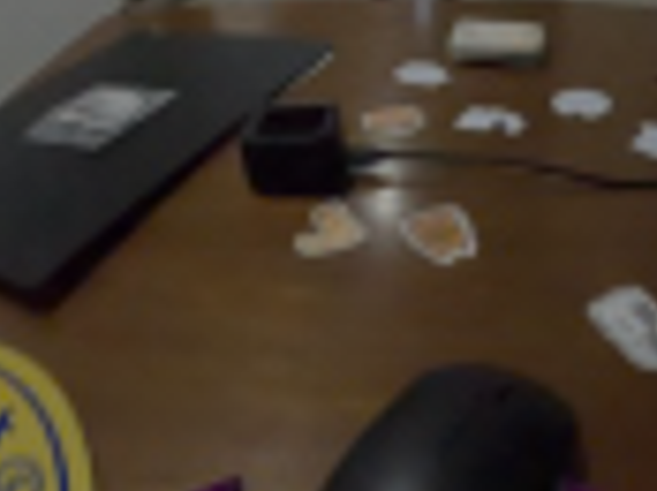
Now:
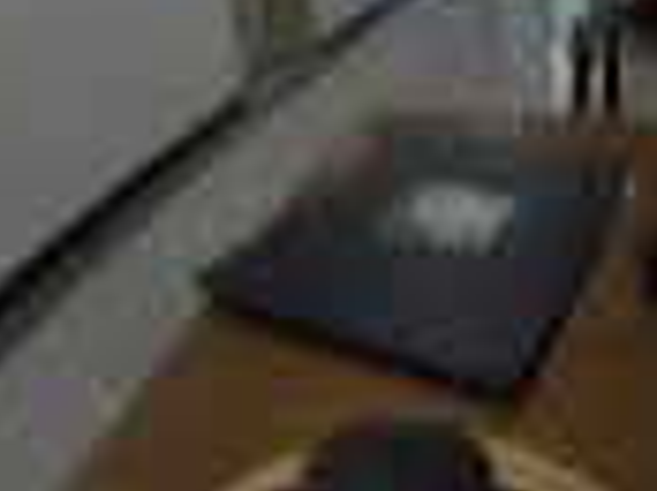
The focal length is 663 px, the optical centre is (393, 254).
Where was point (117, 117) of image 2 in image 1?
out of view
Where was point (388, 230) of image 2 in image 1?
[38, 131]
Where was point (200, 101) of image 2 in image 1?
[76, 23]
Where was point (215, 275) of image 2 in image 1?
out of view
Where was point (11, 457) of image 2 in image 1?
out of view
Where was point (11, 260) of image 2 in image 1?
out of view
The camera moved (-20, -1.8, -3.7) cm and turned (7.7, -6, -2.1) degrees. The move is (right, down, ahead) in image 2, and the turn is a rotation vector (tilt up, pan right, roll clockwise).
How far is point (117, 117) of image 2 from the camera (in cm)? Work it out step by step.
Same point in image 1: out of view, so can't triangulate
Depth: about 215.8 cm
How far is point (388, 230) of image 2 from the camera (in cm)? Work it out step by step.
Same point in image 1: (38, 131)
Lens distortion: too large to triangulate
Depth: about 47.7 cm
